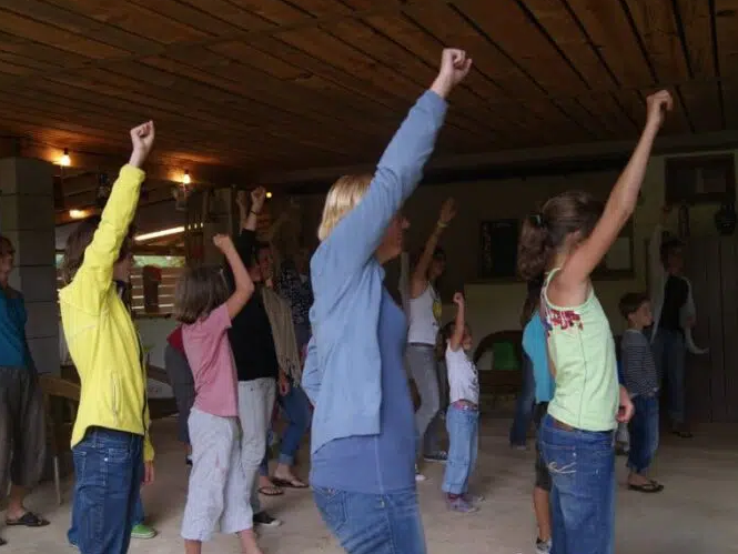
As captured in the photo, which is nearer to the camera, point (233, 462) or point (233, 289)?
point (233, 462)

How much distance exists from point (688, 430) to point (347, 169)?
4.12 m

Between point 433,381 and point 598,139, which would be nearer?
point 433,381

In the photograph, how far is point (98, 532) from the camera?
2573 mm

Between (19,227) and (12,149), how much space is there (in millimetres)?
585

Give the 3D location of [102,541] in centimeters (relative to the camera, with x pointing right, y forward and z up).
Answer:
(-82, 258, -82)

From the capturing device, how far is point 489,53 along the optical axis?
4.34m

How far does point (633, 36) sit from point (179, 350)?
3088 mm

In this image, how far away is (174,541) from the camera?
4.44 m

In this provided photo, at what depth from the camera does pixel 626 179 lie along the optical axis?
82.9 inches

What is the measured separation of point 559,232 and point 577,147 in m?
5.42

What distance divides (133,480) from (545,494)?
189 centimetres

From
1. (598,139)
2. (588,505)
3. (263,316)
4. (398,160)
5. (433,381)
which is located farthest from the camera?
(598,139)

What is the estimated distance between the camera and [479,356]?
9.56m

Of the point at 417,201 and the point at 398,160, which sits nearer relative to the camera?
the point at 398,160

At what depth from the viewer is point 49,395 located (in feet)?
18.2

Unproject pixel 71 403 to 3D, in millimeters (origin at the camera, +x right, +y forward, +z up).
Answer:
(-2091, 5867, -890)

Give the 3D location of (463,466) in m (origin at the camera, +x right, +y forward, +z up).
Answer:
(0.54, 4.77, -1.09)

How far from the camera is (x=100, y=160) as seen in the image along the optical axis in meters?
7.11

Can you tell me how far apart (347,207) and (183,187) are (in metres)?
6.60

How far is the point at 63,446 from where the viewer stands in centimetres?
568

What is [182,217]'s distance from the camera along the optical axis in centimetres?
1095

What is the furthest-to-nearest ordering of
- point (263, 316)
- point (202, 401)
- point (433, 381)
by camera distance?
point (433, 381), point (263, 316), point (202, 401)
